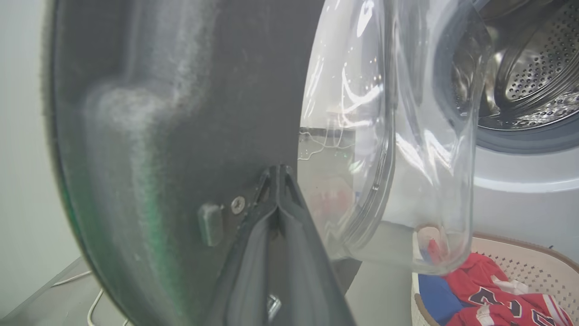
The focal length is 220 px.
- Which would the camera see as farther away: the spot at pixel [50, 305] or the spot at pixel [523, 314]?
= spot at pixel [50, 305]
- Which would the camera see as farther away: the spot at pixel [58, 270] or the spot at pixel [526, 200]?
= spot at pixel [58, 270]
- How far is the spot at pixel [510, 160] from where the picture was taken? [cm]
= 43.2
- is the spot at pixel [443, 280] further away than 110 centimetres from cam
Yes or no?
= No
- Find the distance between the spot at pixel [408, 309] and the camera. [cm]
= 49.3
- How far is the spot at pixel [50, 305] located from the spot at pixel [58, 270]? [cm]
= 9.8
- Measure the spot at pixel [510, 160] to the spot at pixel [523, 314], straight line. [cm]
= 28.9
